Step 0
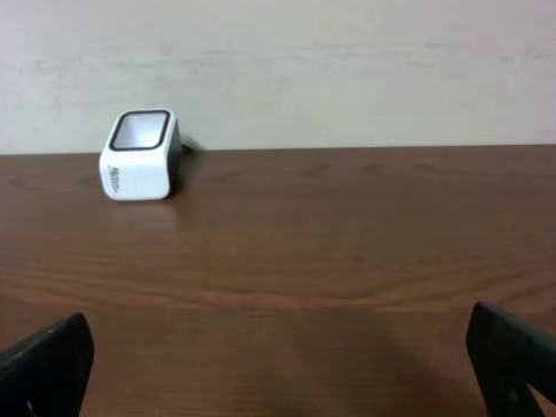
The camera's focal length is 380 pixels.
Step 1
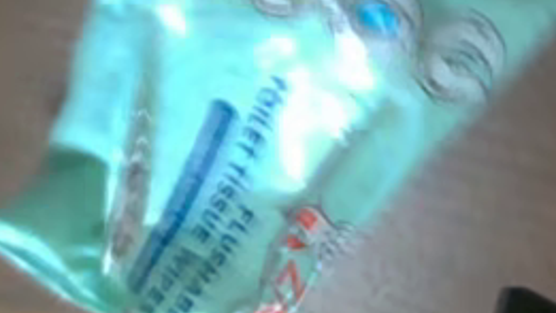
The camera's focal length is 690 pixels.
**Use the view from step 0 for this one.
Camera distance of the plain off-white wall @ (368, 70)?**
21.0 inches

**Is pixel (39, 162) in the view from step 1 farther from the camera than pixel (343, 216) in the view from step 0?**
No

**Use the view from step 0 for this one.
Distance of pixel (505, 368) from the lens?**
3.2 inches

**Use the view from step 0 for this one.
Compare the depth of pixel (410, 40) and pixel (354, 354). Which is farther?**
Pixel (410, 40)

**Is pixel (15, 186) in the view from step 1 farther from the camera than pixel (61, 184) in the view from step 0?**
No

